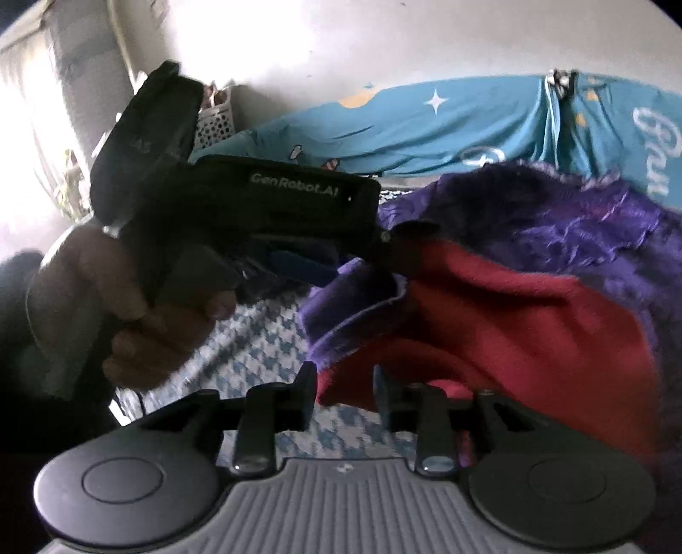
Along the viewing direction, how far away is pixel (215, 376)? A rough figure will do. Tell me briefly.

Measured from the camera, pixel (215, 376) is 274 millimetres away.

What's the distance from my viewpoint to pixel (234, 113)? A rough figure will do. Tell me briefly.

The depth of pixel (234, 113) is 826 millimetres.

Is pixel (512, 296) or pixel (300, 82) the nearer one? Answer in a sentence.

Out of pixel (512, 296) and pixel (300, 82), closest to the camera is pixel (512, 296).

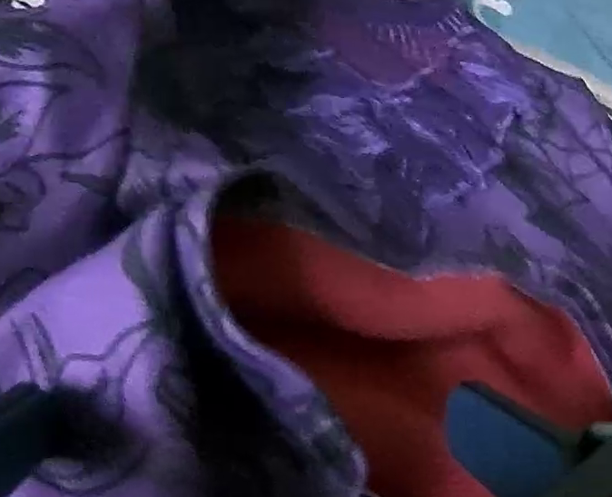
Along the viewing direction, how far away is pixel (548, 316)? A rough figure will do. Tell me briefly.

Measured from the camera, pixel (548, 316) is 288 millimetres away.

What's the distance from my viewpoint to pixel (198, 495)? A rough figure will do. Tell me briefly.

The depth of pixel (198, 495) is 137 millimetres.

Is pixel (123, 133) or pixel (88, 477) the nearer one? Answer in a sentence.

Out of pixel (123, 133) and pixel (88, 477), closest to the camera is pixel (88, 477).

